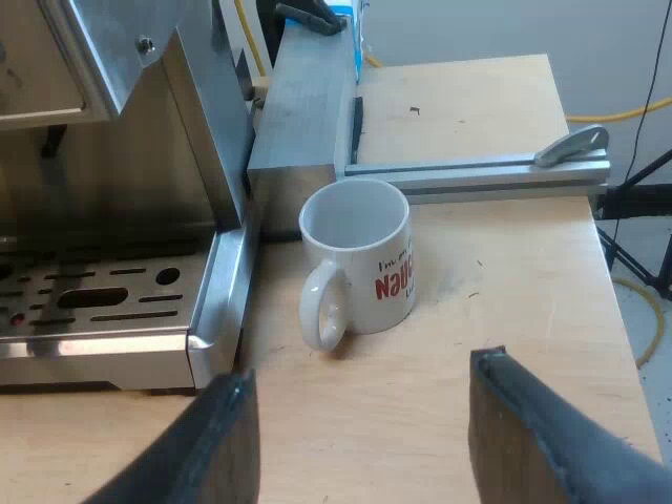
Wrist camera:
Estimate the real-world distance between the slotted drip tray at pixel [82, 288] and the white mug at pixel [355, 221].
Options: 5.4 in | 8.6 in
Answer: 8.6 in
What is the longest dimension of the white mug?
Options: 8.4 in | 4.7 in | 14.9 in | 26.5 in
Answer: 4.7 in
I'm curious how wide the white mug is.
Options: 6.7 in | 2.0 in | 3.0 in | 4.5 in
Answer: 3.0 in
